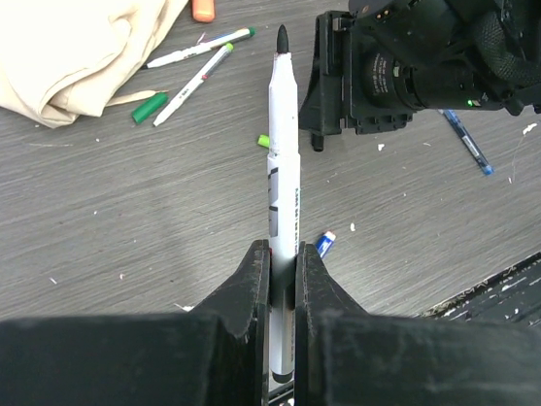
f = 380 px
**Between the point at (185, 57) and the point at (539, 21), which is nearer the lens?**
The point at (539, 21).

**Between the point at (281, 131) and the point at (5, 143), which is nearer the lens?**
The point at (281, 131).

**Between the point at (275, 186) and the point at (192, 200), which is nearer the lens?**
The point at (275, 186).

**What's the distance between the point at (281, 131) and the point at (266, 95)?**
33.8 cm.

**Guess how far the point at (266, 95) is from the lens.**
43.1 cm.

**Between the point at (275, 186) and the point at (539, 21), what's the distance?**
20.0 cm.

